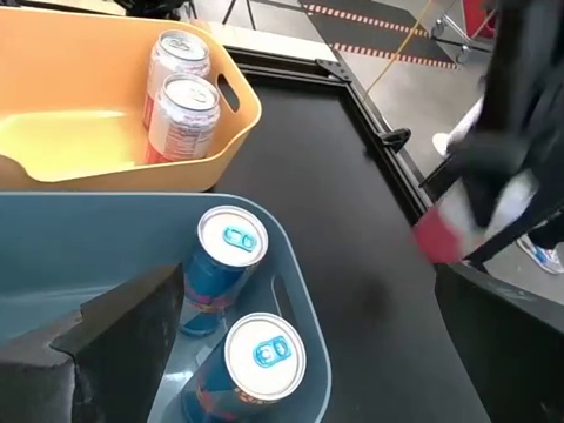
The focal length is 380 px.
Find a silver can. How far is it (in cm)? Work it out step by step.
Position in the image: (186, 107)
Edge pixels: (152, 116), (214, 128)
Size in pixels = sqrt((214 - 152)^2 + (128 - 116)^2) = 63 px
Actual size ≈ 6.2 cm
Depth = focal length * actual size / size in pixels = 380 * 6.2 / 63 = 37.4 cm
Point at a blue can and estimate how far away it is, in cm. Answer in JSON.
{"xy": [227, 256], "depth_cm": 26.4}
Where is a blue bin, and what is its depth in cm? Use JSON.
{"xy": [7, 257], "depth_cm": 28.5}
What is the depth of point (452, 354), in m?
0.46
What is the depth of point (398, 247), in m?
0.54
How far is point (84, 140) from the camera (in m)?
0.45
